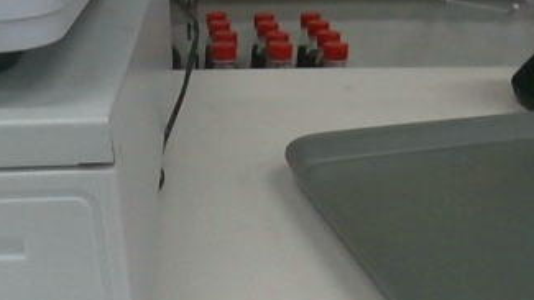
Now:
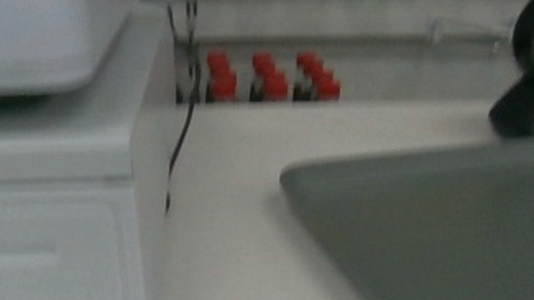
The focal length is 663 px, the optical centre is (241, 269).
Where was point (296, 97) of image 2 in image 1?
[301, 61]
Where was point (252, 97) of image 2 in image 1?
[254, 61]
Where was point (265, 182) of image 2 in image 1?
[269, 157]
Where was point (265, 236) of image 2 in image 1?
[269, 218]
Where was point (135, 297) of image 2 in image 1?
out of view
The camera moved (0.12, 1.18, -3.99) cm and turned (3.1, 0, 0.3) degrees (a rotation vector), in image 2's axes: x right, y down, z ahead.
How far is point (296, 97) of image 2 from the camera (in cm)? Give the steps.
Same point in image 1: (301, 61)
Lens distortion: small
Without the rotation = (301, 61) rotated by (-3.1, 0, -0.3) degrees = (299, 99)
Shift in x = 299 - 296 = 3 px, too small to triangulate
Estimated depth ≈ 91.9 cm
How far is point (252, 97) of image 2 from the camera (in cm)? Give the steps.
Same point in image 1: (254, 61)
Lens distortion: small
Without the rotation = (254, 61) rotated by (-3.1, 0, -0.3) degrees = (253, 100)
Shift in y = 100 - 97 = 3 px, too small to triangulate
Estimated depth ≈ 89.8 cm
